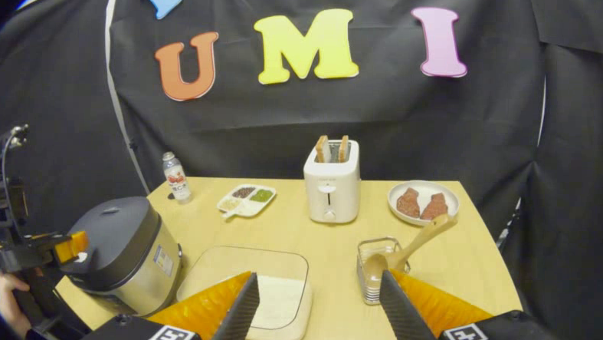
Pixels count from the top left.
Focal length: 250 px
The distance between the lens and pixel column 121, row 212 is 38.7 cm.
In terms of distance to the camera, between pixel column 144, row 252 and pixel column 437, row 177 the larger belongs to pixel column 437, row 177.
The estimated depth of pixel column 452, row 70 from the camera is 67.1 cm.
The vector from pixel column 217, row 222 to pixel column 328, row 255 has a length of 34.3 cm.
